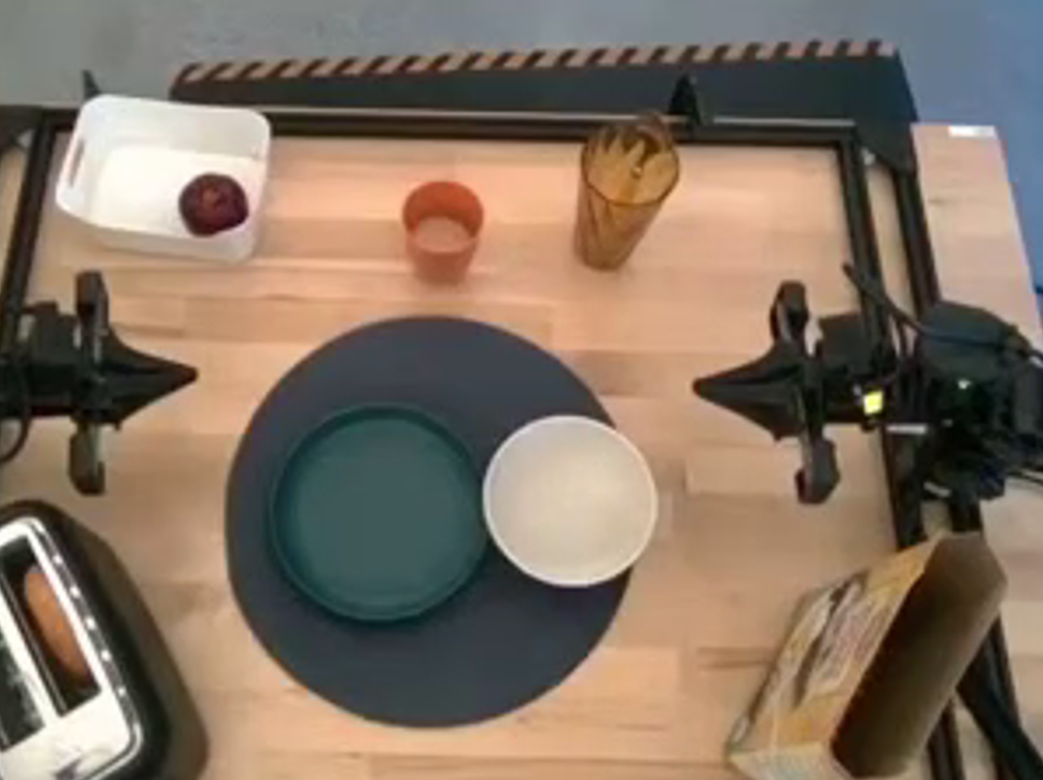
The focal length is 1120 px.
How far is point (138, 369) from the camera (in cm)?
90.7
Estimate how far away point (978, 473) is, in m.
0.917
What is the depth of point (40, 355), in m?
0.824
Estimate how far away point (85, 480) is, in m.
0.844
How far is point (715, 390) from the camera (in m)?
0.899
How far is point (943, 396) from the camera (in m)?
0.837
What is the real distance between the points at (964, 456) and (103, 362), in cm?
70.7
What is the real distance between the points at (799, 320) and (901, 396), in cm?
10.4
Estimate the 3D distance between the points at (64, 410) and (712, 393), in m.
0.520
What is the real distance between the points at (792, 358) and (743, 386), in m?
0.045
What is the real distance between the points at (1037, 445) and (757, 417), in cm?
20.7
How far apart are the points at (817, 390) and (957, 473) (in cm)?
14.8
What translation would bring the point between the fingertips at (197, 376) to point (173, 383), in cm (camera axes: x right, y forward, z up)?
-1.7, -1.4, -0.5
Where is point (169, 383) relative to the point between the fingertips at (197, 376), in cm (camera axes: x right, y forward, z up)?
-2.0, -1.5, -0.5
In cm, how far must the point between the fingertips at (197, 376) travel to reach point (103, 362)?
7.6
